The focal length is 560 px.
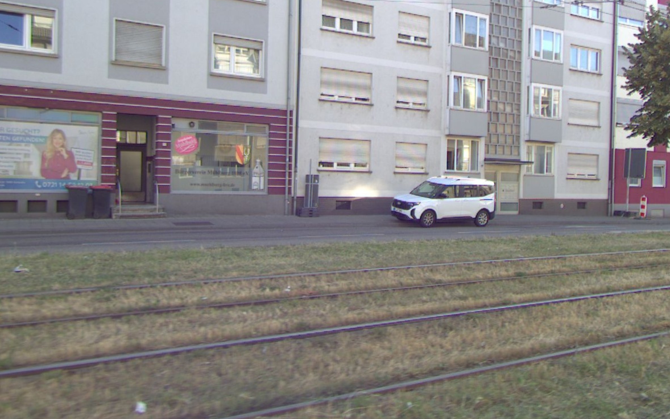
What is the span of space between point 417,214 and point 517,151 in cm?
968

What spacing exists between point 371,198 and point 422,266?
14.6 m

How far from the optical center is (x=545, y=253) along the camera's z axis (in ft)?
38.3

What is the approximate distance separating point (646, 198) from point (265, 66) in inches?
962

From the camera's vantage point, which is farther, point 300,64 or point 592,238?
point 300,64

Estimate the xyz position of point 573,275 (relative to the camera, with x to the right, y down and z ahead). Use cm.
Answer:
(387, 102, 926)

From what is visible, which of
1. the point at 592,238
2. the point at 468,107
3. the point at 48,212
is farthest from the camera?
the point at 468,107

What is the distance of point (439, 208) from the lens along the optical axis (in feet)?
70.3

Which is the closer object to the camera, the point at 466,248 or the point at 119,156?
the point at 466,248

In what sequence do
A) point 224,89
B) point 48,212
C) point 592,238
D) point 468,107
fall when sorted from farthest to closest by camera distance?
point 468,107 → point 224,89 → point 48,212 → point 592,238

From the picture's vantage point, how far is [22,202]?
1751 cm

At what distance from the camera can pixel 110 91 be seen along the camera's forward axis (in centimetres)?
1862

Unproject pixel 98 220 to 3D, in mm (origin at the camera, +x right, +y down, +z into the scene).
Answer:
(-7566, 319, 17752)

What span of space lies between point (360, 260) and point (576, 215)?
20320mm

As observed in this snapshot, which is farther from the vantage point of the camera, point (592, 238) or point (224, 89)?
point (224, 89)

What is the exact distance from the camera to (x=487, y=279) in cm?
870

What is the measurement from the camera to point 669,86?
17616 mm

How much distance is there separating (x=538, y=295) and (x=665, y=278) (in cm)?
303

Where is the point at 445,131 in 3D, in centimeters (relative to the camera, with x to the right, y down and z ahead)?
(509, -346, 2592)

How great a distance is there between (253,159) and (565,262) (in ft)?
57.7

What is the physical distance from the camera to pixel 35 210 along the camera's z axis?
17918 mm

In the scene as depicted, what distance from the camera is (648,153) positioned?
33031 mm

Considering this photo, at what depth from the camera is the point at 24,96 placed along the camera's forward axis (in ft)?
57.0
